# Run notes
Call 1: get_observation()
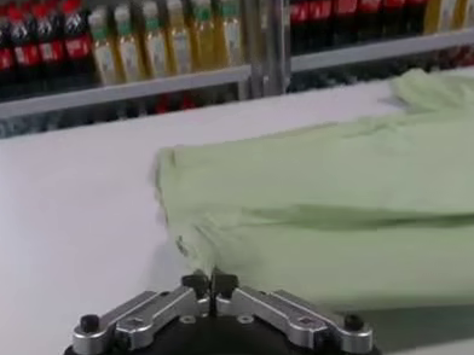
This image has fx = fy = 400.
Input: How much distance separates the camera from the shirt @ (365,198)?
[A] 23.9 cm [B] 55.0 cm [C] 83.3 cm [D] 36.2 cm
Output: D
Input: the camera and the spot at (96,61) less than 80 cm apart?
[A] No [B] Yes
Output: A
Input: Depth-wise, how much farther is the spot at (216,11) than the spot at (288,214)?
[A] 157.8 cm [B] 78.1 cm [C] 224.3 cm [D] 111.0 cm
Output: B
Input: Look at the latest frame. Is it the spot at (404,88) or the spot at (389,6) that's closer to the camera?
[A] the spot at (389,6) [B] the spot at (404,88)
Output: B
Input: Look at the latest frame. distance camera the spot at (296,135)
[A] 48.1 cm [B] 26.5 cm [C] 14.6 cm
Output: A
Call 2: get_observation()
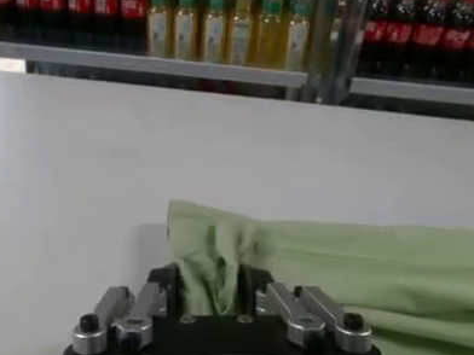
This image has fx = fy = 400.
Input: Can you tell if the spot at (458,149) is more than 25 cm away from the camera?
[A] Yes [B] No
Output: A
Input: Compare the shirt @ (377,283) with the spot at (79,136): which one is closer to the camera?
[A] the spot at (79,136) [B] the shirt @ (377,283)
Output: B
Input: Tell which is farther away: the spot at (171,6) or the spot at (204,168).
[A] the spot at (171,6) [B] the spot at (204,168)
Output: A
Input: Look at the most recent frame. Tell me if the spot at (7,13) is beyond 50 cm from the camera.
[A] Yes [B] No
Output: A
